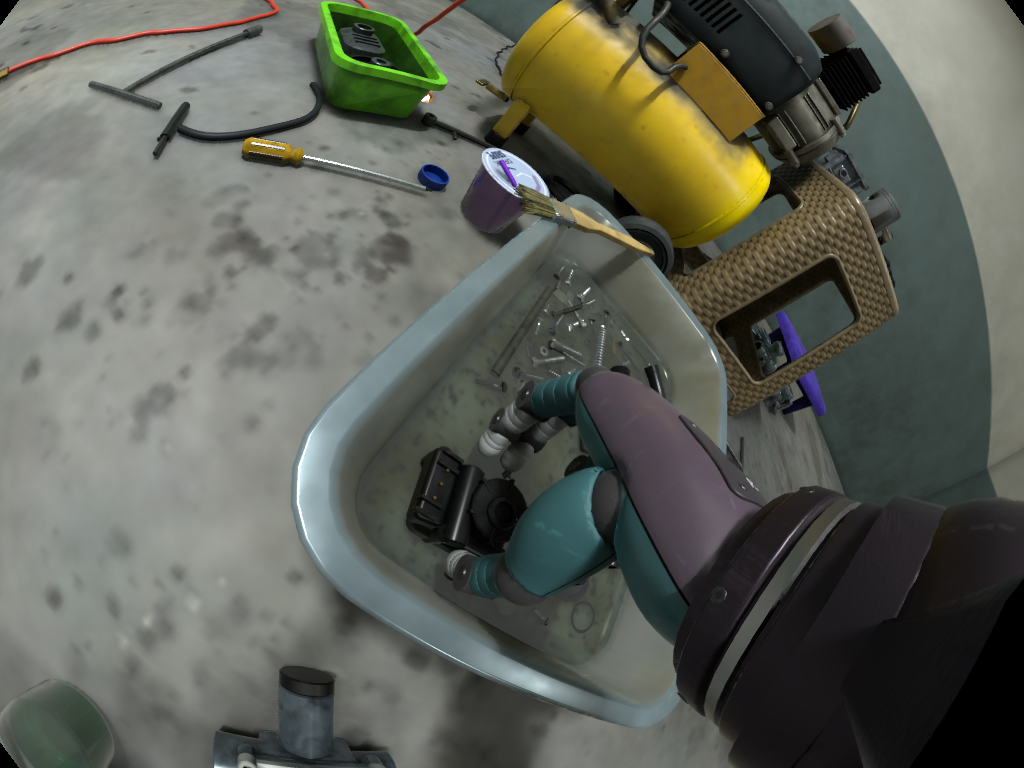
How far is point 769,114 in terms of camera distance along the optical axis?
0.310 meters

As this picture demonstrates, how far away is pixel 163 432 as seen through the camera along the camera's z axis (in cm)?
14.2

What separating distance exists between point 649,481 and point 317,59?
616 millimetres

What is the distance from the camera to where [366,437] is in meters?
0.148

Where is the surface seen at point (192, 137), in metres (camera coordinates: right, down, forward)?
(-0.282, -0.218, 0.195)

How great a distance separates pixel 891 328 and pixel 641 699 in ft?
5.947

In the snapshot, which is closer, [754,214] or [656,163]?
[656,163]

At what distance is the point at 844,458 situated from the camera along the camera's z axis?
147.9cm

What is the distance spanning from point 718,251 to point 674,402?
1.127 meters

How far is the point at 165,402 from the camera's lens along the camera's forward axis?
148 mm

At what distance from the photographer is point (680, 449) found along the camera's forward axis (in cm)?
8.8

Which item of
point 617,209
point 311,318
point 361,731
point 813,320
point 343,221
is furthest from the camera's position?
point 813,320

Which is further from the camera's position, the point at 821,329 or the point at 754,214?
the point at 821,329

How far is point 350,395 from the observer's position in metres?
0.133

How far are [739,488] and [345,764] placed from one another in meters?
0.205

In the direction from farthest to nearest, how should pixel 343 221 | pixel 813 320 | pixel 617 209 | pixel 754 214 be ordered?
pixel 813 320 > pixel 754 214 > pixel 617 209 > pixel 343 221

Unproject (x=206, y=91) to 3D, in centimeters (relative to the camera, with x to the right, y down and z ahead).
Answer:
(-32.3, -30.9, 21.5)

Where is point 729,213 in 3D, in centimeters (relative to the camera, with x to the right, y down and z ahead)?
(28.5, -22.3, 40.2)

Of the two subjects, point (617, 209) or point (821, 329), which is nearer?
point (617, 209)

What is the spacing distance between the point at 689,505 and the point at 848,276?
1.747ft

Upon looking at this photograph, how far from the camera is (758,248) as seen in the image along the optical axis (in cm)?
39.8

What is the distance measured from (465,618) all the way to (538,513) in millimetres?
84

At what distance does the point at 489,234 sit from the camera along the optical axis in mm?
377
